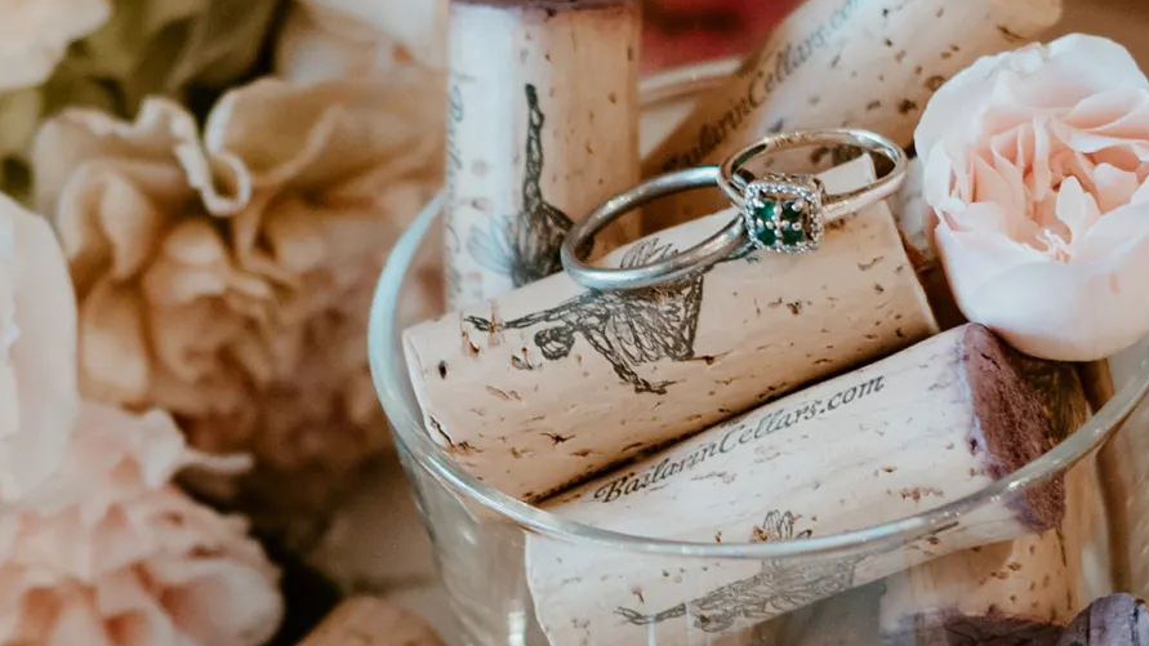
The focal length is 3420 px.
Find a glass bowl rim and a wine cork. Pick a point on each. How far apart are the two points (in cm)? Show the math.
Glass bowl rim: pixel (690, 546), depth ≈ 29.1 cm
Wine cork: pixel (788, 500), depth ≈ 29.5 cm
Difference in the image plane ≈ 0.9 cm
Depth difference = 29.5 − 29.1 = 0.4 cm
Total distance = √(difference in the image plane² + depth difference²) = √(0.9² + 0.4²) = 1.0 cm
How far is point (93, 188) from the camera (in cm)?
34.1
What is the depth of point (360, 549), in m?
0.38
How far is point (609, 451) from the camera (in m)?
0.31
